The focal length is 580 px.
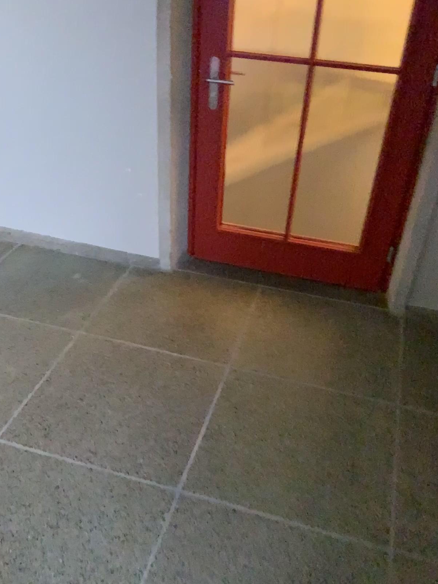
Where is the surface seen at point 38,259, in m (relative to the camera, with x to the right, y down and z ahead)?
(-1.00, -0.18, 3.19)

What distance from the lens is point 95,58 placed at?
2644 mm

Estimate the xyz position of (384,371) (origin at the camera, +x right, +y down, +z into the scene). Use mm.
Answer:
(731, 354, 2567)

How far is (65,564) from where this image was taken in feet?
5.77

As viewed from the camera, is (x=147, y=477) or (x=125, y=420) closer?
(x=147, y=477)

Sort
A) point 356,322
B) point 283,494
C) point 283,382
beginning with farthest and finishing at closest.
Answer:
point 356,322, point 283,382, point 283,494

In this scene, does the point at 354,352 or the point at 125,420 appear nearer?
the point at 125,420

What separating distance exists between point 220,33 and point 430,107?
0.97 metres

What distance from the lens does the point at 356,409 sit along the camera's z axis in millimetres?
2368

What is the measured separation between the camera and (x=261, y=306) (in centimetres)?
294

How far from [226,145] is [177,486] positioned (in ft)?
5.51

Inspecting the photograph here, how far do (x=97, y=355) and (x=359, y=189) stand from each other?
1580mm

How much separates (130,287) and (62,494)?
50.4 inches

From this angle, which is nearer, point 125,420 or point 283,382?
point 125,420

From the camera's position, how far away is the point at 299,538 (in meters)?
1.88

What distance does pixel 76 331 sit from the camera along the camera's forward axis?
106 inches

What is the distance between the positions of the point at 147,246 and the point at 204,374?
0.93m

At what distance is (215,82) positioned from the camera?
2.71m

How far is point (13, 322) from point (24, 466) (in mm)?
880

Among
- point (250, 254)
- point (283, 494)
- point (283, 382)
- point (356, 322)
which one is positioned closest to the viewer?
point (283, 494)

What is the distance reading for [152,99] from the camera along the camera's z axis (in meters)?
2.67

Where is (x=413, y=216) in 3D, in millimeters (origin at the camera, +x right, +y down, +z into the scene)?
(876, -339, 2612)

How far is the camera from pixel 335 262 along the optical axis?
9.99 ft
